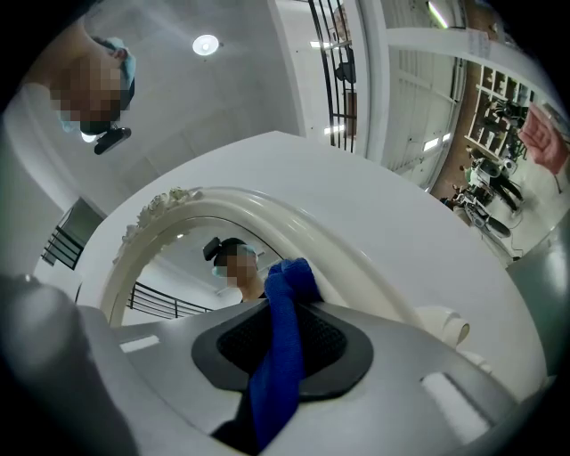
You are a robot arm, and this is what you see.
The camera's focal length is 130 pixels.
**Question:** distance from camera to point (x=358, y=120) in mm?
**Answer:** 1598 mm

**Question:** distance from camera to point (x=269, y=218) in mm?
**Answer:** 144 mm

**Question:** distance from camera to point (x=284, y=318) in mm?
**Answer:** 84 mm

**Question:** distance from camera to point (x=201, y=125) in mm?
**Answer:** 2568 mm

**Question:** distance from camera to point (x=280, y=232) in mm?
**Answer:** 131 mm

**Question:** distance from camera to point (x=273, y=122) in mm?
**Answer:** 3299 mm

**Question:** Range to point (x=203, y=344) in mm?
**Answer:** 41 mm

